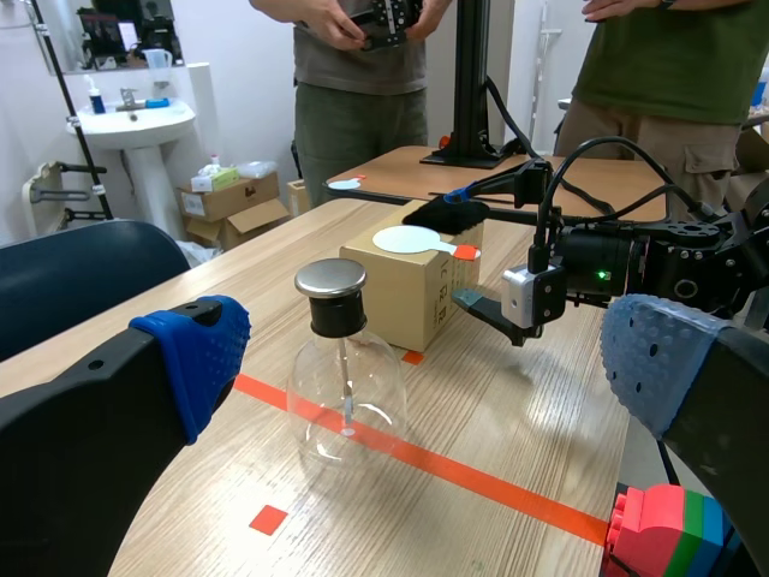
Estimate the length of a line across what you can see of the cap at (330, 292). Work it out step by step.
Physical span ≈ 5.4 cm
Edge pixels: (330, 259), (330, 337)
Span in pixels = 337 − 259 = 78 px
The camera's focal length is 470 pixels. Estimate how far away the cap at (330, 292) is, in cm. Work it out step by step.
Distance from the camera = focal length × physical span ÷ span in pixels = 470 × 5.4 ÷ 78 = 32.5 cm
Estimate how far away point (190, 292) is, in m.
0.62
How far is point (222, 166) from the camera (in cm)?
237.2
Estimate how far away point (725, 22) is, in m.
0.91
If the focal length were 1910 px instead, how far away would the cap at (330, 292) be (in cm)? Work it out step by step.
Distance from the camera = focal length × physical span ÷ span in pixels = 1910 × 5.4 ÷ 78 = 132.2 cm
